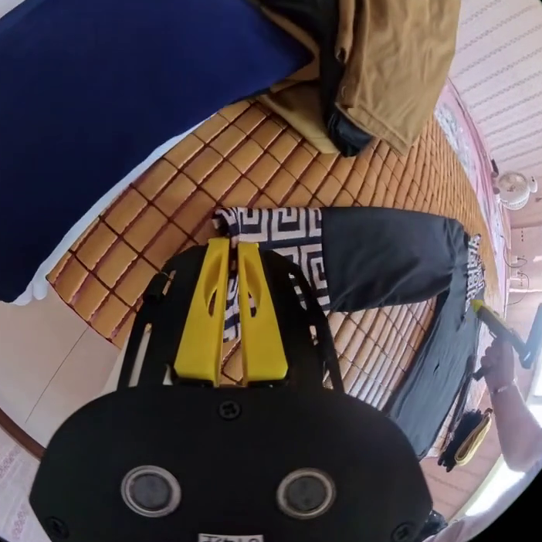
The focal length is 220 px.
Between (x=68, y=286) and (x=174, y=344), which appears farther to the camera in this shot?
(x=68, y=286)

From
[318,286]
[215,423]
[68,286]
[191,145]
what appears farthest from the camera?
[318,286]

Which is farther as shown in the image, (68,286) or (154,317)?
(68,286)

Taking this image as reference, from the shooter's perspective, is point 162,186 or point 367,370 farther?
point 367,370

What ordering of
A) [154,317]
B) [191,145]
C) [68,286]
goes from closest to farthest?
[154,317] < [68,286] < [191,145]

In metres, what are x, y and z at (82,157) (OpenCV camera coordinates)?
(-0.110, -0.064, 0.084)

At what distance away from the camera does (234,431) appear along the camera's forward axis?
0.05 metres

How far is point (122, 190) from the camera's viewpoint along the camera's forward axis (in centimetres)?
14.3

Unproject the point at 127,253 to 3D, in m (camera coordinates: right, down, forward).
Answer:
(-0.115, -0.011, 0.150)

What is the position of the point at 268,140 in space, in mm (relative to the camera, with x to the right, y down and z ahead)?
(1, -132, 197)

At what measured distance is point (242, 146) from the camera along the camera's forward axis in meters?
0.19

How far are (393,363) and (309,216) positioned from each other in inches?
10.09

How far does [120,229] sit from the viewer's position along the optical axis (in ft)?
0.48

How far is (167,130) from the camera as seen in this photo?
10.3 cm

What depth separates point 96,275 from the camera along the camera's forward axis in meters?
0.14

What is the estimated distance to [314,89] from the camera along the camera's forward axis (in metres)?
0.17

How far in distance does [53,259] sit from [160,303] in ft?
0.43

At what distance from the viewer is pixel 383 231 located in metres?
0.25

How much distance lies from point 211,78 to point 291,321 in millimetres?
145

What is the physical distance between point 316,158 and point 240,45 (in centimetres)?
14.7

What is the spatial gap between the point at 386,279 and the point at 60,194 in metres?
0.33

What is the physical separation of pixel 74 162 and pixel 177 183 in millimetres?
90

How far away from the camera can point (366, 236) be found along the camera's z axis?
0.792 ft
